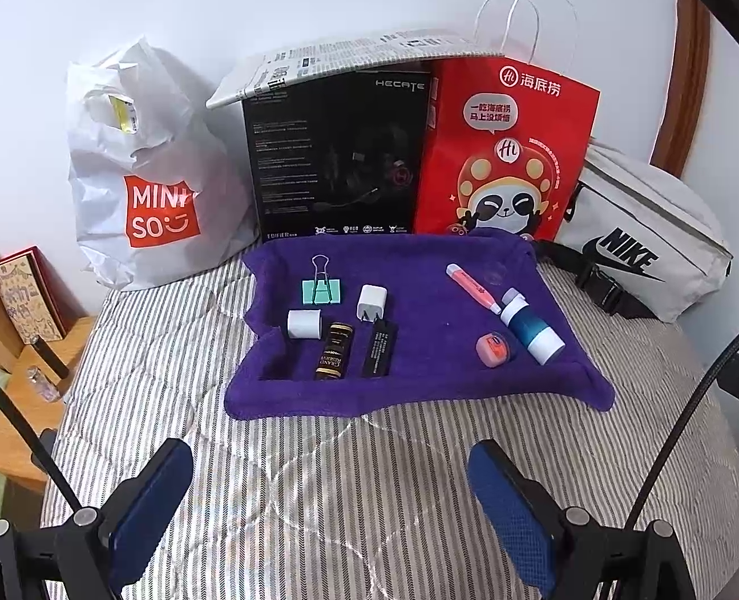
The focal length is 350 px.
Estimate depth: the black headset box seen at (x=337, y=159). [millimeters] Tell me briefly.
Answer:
It's about 396 millimetres away.
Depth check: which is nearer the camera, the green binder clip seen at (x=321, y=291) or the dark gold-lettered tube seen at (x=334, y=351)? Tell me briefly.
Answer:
The dark gold-lettered tube is nearer the lens.
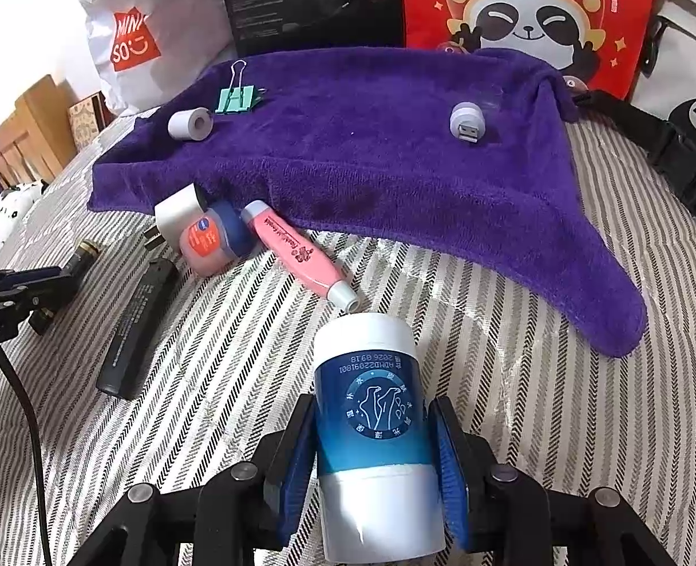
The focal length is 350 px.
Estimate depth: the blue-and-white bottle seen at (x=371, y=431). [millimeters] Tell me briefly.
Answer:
It's about 88 millimetres away.
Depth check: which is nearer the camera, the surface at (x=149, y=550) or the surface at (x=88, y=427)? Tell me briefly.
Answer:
The surface at (x=149, y=550) is nearer the lens.
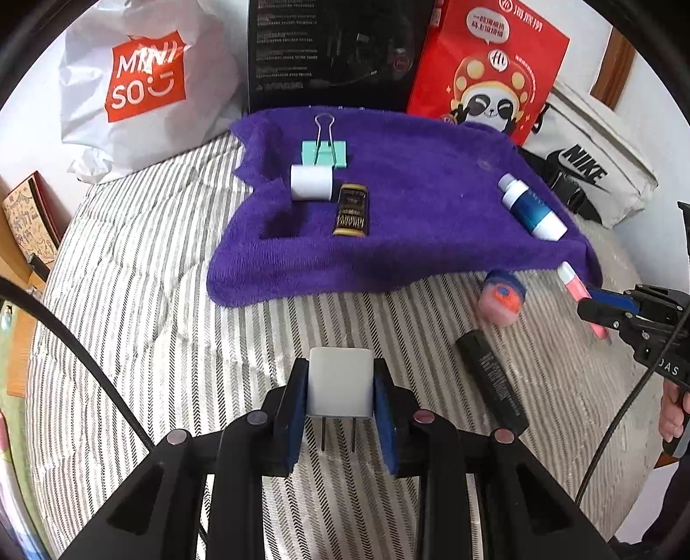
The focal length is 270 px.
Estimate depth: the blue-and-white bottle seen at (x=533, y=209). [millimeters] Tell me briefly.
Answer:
It's about 220 millimetres away.
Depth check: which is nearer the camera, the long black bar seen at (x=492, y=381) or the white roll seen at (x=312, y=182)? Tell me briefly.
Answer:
The long black bar is nearer the lens.
